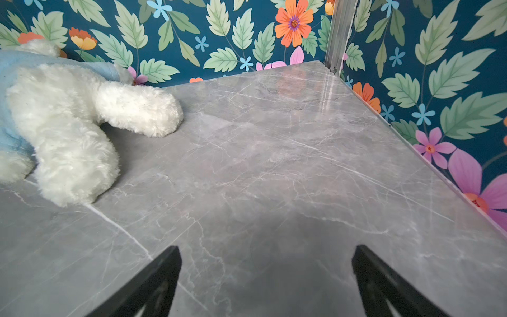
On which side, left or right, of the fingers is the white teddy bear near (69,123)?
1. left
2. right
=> 1. left
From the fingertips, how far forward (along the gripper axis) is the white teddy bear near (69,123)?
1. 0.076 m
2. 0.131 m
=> 2. 0.131 m
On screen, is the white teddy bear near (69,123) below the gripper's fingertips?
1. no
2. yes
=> 1. no
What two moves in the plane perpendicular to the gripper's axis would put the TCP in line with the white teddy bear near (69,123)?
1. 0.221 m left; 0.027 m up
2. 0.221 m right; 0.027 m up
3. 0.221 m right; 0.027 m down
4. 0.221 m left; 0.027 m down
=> 1. 0.221 m left; 0.027 m up
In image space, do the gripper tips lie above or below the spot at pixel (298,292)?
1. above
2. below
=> 1. above
